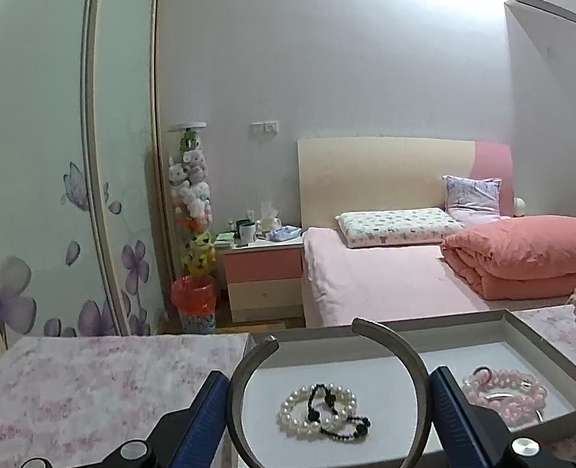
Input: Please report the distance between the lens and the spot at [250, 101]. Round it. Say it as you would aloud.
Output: Two hundred twenty-three centimetres.
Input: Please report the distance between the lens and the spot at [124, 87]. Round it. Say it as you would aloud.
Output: One hundred seventy-two centimetres.
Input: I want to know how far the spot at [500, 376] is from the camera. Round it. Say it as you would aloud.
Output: Thirty-one centimetres.
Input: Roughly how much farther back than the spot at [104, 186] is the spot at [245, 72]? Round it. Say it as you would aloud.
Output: Sixty-seven centimetres.
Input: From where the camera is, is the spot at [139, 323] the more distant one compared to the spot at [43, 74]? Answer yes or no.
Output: Yes.
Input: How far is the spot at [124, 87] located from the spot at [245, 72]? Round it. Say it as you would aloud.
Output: Seventy-nine centimetres.
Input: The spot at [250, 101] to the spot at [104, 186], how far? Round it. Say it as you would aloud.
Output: One hundred ten centimetres.
